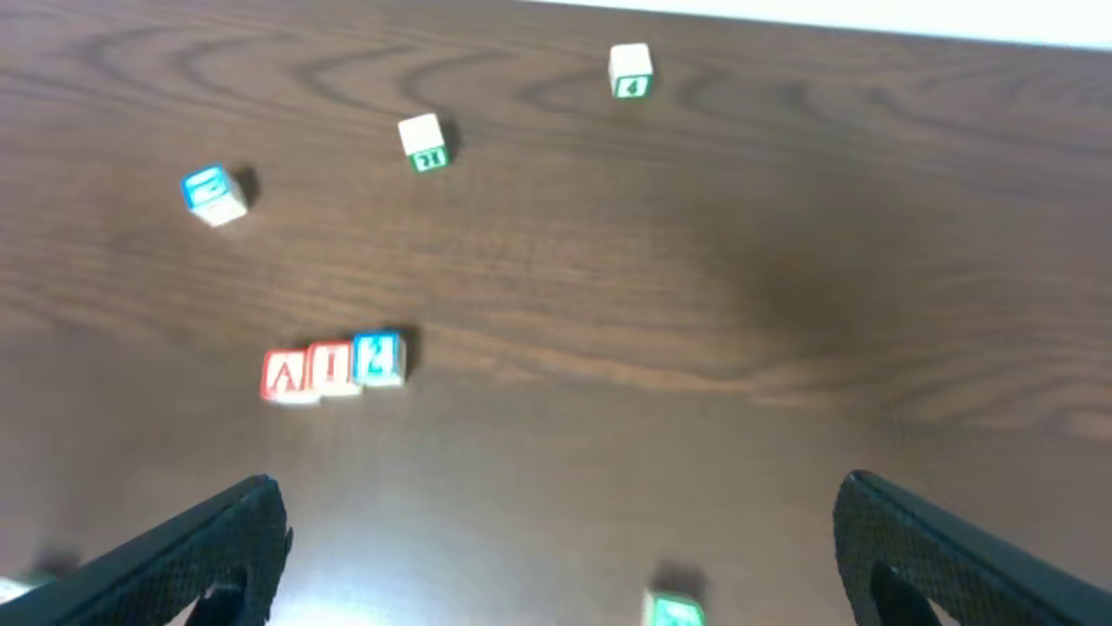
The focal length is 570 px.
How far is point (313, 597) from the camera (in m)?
0.366
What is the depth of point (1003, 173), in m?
0.465
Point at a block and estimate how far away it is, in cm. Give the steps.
Position in the image: (631, 59)
Edge pixels: (630, 44), (630, 98)
Size in pixels = 98 - 44 = 54 px
Physical size ≈ 4.2 cm
Distance from the camera = focal length * physical size / size in pixels = 570 * 4.2 / 54 = 44.3 cm
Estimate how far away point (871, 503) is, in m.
0.082
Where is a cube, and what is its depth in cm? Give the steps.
Position in the image: (214, 197)
Edge pixels: (202, 171), (225, 223)
Size in pixels = sqrt((225 - 202)^2 + (223 - 171)^2) = 57 px
Physical size ≈ 4.1 cm
Distance from the camera = focal length * physical size / size in pixels = 570 * 4.1 / 57 = 41.0 cm
